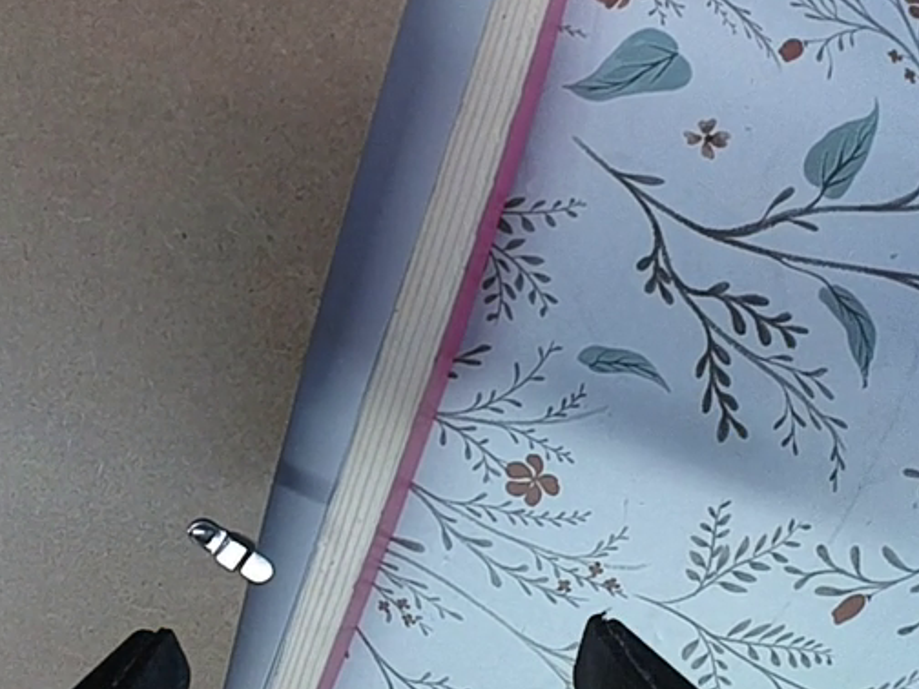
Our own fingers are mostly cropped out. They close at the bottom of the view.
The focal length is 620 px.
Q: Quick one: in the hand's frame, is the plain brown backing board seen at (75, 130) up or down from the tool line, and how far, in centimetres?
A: up 7.8 cm
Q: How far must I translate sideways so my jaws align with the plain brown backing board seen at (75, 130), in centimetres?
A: left 6.9 cm
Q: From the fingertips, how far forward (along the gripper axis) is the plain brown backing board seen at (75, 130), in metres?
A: approximately 0.076 m
